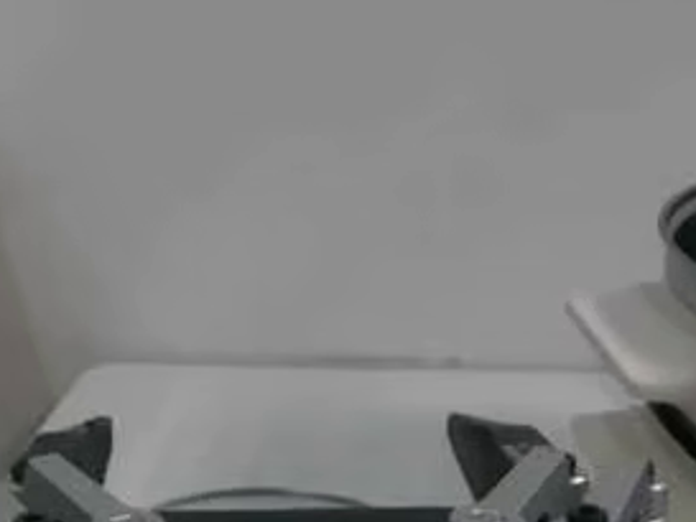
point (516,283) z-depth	724mm
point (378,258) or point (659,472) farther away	point (378,258)
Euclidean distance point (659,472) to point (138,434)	411mm
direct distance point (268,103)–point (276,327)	198mm
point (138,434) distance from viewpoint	646mm
